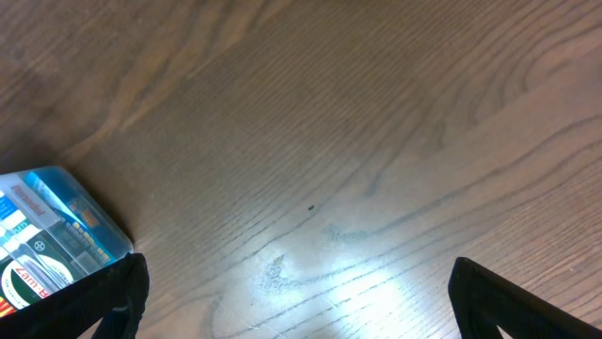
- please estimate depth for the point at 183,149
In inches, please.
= 10.8
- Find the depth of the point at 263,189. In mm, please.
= 282
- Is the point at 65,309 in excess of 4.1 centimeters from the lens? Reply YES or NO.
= YES
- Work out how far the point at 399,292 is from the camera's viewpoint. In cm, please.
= 30.2
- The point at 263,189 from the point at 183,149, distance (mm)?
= 81
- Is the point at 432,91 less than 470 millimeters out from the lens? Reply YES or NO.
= YES
